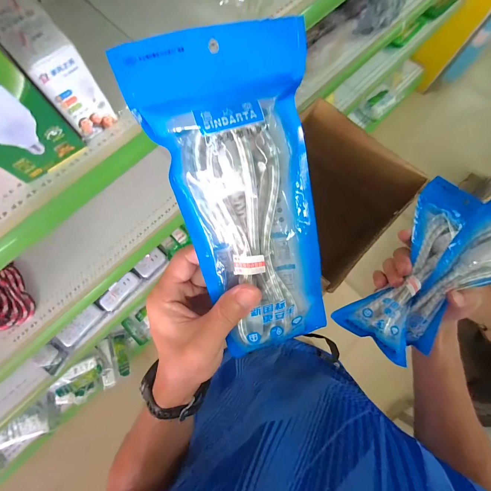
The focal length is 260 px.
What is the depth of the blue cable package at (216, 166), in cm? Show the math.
Endpoints: (201, 27), (305, 334)
Physical size ~ 23.2 cm
Apparent size = sqrt((305 - 201)**2 + (334 - 27)**2) = 324 px
Depth = focal length * physical size / apparent size = 260 * 23.2 / 324 = 18.6 cm
